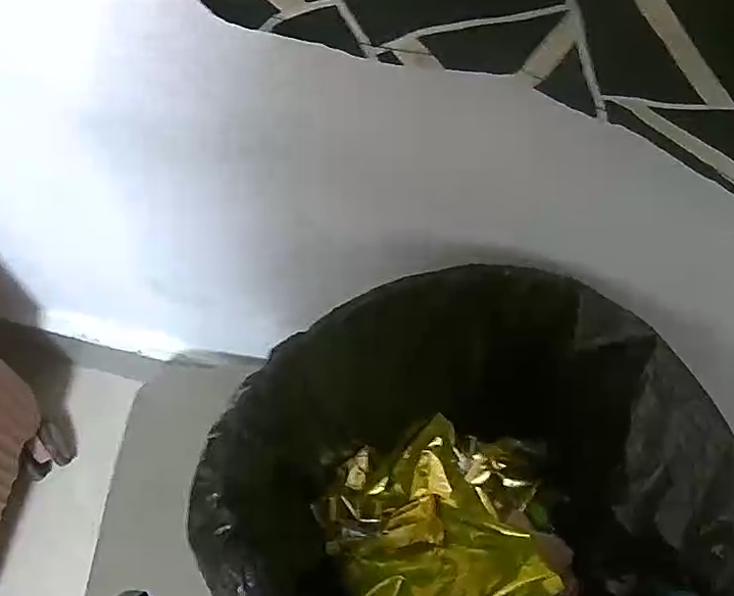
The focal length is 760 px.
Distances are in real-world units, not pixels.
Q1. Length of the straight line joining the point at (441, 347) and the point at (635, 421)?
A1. The distance of the point at (441, 347) from the point at (635, 421) is about 12.5 cm.

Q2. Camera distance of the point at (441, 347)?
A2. The point at (441, 347) lies at roughly 46.1 cm from the camera.

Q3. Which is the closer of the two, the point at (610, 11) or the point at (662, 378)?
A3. Of the point at (610, 11) and the point at (662, 378), the one in front from the camera's view is the point at (610, 11).

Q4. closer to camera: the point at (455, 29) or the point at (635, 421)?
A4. When the point at (455, 29) and the point at (635, 421) are compared by distance to the camera, the closer is the point at (455, 29).

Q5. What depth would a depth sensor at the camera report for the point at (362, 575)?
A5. Along the camera's viewing axis, the point at (362, 575) is 46.2 cm out.

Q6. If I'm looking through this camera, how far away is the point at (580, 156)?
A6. The point at (580, 156) appears at a camera distance of 35.5 cm.

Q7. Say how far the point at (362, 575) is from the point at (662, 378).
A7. From the point at (362, 575) to the point at (662, 378) it is 22.3 cm.

